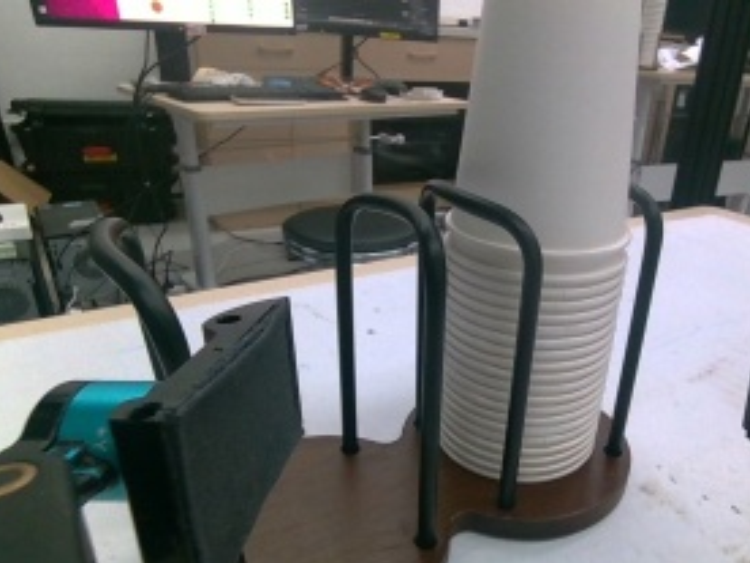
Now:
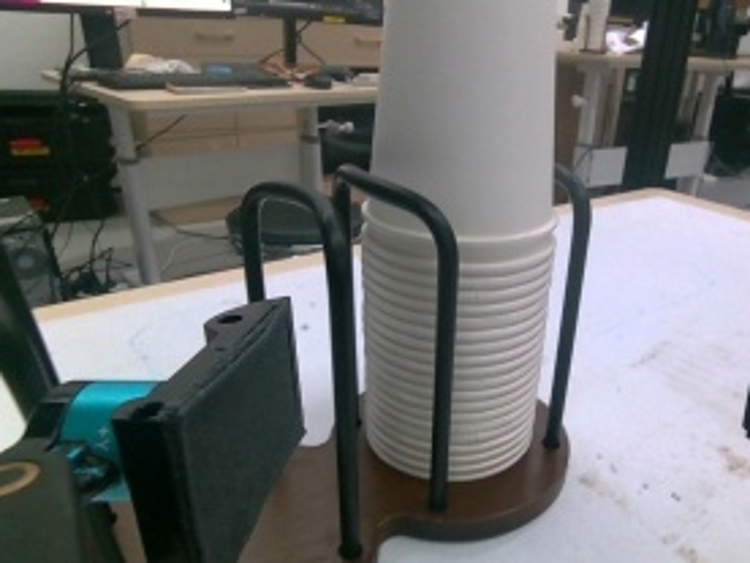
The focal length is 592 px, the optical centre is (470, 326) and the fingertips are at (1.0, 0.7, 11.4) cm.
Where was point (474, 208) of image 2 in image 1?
[554, 222]
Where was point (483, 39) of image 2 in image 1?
[573, 64]
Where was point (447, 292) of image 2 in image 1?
[530, 301]
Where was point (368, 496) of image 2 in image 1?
[442, 491]
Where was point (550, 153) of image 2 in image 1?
[627, 171]
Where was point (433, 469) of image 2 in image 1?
[504, 469]
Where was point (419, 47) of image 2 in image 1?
[512, 67]
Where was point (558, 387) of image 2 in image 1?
[623, 397]
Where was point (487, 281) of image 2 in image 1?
[564, 292]
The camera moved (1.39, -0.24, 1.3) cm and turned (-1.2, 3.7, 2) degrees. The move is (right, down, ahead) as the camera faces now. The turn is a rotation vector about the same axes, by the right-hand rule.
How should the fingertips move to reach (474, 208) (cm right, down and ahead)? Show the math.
In image 1: (554, 222)
Lens distortion: small
Corrected for the turn = (554, 222) rotated by (1.2, -3.7, -2) degrees = (512, 208)
Parallax in x = 512 − 474 = 38 px
Pixels from centre = 512 − 470 = 42 px
Depth = (focal length × move right − pixels from centre × move ahead) ÷ parallax = (592 × 1.39 − 42 × 1.3) ÷ 38 = (822.88 − 54.6) ÷ 38 = 768.28 ÷ 38 = 20.2 cm
Right of the camera = (x − centre x) × depth ÷ focal length = (474 − 470) × 20.2 ÷ 592 = 0.1 cm
Down from the camera = (y − centre y) × depth ÷ focal length = (208 − 326) × 20.2 ÷ 592 = -4.0 cm
Offset = (right, down, depth) − fingertips = (0.1, -4.0, 20.2) − (1.0, 0.7, 11.4) = (-0.9, -4.7, 8.8) cm
Between the fingers? no
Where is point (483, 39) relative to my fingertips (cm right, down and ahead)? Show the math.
In image 1: (573, 64)
Lens distortion: small
Corrected for the turn = (573, 64) rotated by (1.2, -3.7, -2) degrees = (525, 49)
Parallax in x = 525 − 483 = 42 px
Pixels from centre = 525 − 470 = 55 px
Depth = (focal length × move right − pixels from centre × move ahead) ÷ parallax = (592 × 1.39 − 55 × 1.3) ÷ 42 = (822.88 − 71.5) ÷ 42 = 751.38 ÷ 42 = 17.9 cm
Right of the camera = (x − centre x) × depth ÷ focal length = (483 − 470) × 17.9 ÷ 592 = 0.4 cm
Down from the camera = (y − centre y) × depth ÷ focal length = (39 − 326) × 17.9 ÷ 592 = -8.7 cm
Offset = (right, down, depth) − fingertips = (0.4, -8.7, 17.9) − (1.0, 0.7, 11.4) = (-0.6, -9.4, 6.5) cm
Between the fingers? no
